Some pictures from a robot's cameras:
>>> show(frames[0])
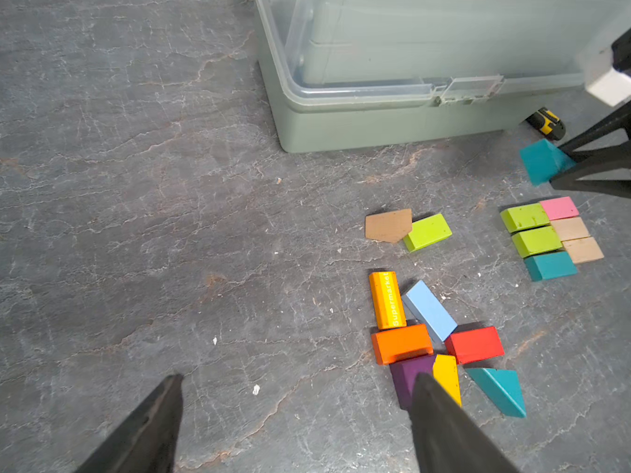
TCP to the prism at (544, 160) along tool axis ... 26.0 centimetres
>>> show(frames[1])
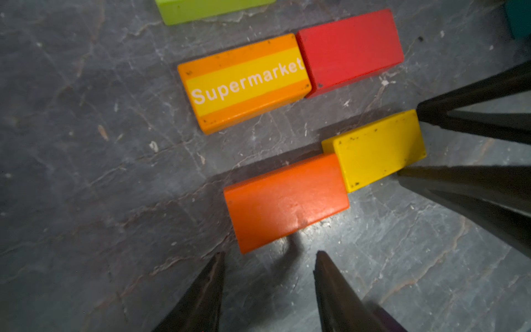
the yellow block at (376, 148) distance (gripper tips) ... 8.4 centimetres
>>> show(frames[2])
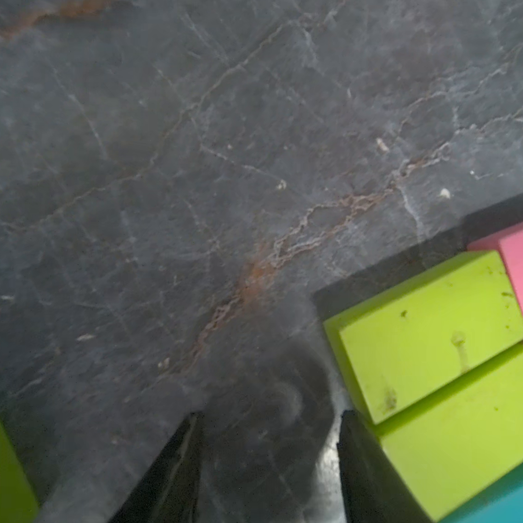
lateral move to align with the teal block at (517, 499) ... 8.0 centimetres right
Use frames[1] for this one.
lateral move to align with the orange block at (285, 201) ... 0.9 centimetres right
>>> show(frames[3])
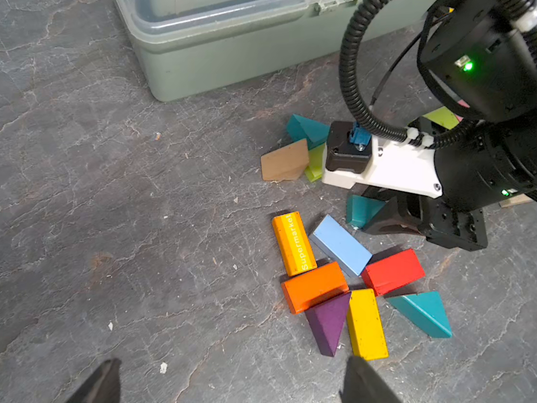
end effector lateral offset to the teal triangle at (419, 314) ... 18.2 centimetres right
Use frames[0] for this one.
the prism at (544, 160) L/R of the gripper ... right
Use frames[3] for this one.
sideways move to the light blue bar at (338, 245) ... 11.2 centimetres right
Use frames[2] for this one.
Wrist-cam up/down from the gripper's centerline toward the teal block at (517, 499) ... down
